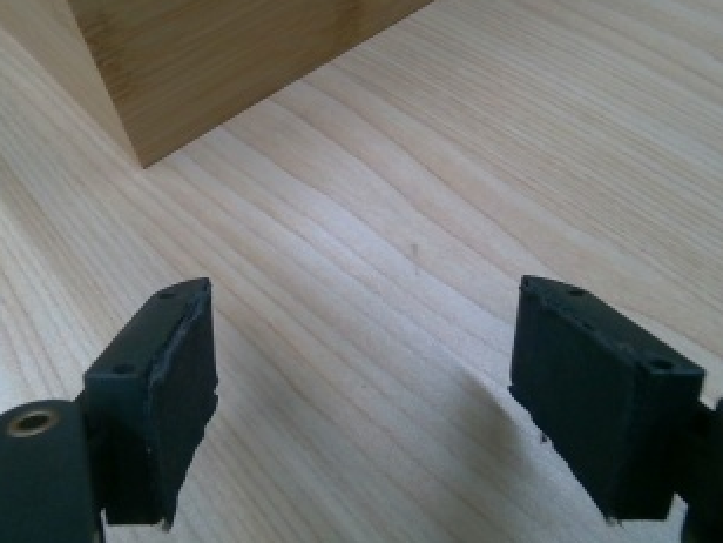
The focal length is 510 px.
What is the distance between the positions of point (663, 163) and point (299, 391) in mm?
123

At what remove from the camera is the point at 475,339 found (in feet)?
0.399

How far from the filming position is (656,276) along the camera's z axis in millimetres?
133

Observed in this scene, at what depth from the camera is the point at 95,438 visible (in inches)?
2.39

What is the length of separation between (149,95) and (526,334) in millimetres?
111

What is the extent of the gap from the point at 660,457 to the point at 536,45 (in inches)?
6.10

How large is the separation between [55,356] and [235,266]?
4.7 centimetres

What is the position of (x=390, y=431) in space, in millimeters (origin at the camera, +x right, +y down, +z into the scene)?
(6, 34, 109)

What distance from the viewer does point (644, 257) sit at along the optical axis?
13.6cm

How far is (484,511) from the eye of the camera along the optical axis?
10.2 cm

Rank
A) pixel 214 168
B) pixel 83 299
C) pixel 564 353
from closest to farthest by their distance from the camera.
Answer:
pixel 564 353, pixel 83 299, pixel 214 168

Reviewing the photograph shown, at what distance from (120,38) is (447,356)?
10.7cm

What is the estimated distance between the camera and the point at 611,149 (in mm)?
157

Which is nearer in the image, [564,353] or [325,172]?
[564,353]

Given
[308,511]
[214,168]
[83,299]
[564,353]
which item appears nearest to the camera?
[564,353]

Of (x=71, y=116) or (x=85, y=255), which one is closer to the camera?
(x=85, y=255)

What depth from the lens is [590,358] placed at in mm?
74

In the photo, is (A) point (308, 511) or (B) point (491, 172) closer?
(A) point (308, 511)

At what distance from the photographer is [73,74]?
0.139 meters

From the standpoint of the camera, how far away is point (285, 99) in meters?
0.163

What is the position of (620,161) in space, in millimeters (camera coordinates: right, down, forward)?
(75, -32, 154)

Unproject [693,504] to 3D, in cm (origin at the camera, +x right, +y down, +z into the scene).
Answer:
(4.0, 2.8, 6.5)

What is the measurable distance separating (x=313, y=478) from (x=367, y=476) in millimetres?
11
